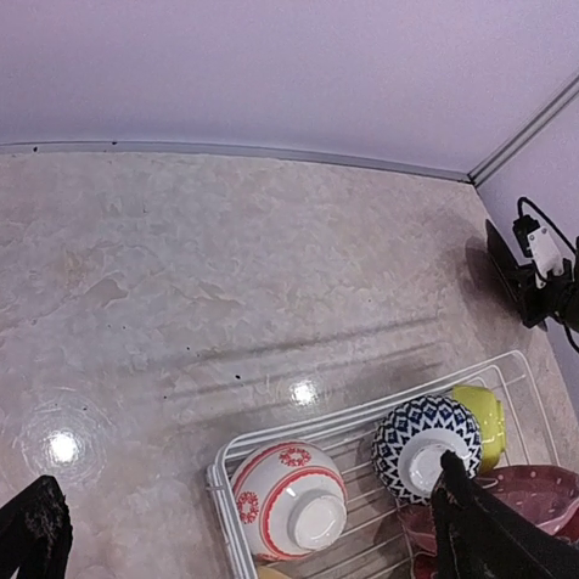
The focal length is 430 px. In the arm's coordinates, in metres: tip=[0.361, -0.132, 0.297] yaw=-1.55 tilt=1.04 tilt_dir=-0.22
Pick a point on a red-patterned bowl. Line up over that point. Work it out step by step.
Red-patterned bowl: at (287, 484)
Going straight down, the gripper lands at: (121, 509)
Offset right in the picture ≈ 0.115 m
Offset up in the picture ≈ 0.021 m
Picture right, in the arm's axes = (cos(yaw), sin(yaw)) = (cos(-1.55), sin(-1.55)) = (0.021, -1.000)
Picture up, in the arm's axes = (-sin(yaw), cos(yaw)) = (1.000, 0.021)
Move = offset right · picture right + offset up · picture up = 0.115 · (0.021, -1.000) + 0.021 · (1.000, 0.021) = (0.023, -0.115) m
Goal = tip + move = (0.361, -0.132) + (0.023, -0.115) = (0.384, -0.247) m
Distance to move = √(0.023² + (-0.115)²) = 0.117 m
Lined up to begin with (within 0.02 m)? 0.117 ≥ 0.02, so no
